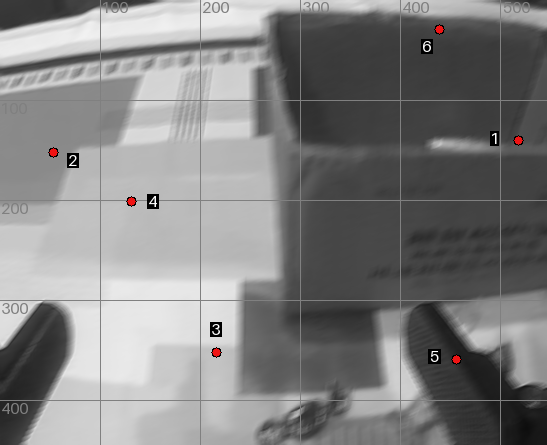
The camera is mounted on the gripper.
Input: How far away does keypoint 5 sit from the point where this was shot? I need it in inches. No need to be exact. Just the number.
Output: 3
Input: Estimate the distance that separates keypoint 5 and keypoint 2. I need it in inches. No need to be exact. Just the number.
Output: 17
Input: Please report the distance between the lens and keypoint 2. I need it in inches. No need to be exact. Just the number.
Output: 16
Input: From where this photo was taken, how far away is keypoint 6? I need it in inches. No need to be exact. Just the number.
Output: 11
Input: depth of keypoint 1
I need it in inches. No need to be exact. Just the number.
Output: 14
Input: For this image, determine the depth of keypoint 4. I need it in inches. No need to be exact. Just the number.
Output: 14
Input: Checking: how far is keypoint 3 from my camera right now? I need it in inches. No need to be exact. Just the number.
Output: 11
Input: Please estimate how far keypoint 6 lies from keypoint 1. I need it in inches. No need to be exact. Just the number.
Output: 6
